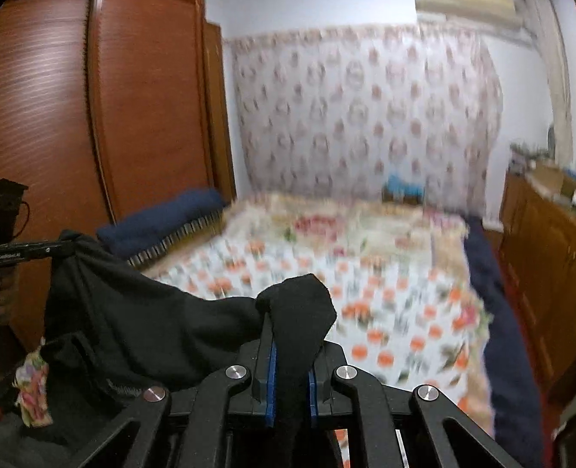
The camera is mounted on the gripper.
Where along the depth axis is point column 296, row 430, counting from the camera? (in centimeters) Format: JSON
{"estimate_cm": 7}
closer to camera: point column 370, row 449 or point column 451, row 123? Format: JSON
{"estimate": "point column 370, row 449"}
Which is the more faraway one, point column 210, row 103 or point column 503, row 212? Format: JSON
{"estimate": "point column 503, row 212"}
Which is nearer in depth, point column 198, row 45 or point column 515, row 178? Format: JSON
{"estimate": "point column 198, row 45"}
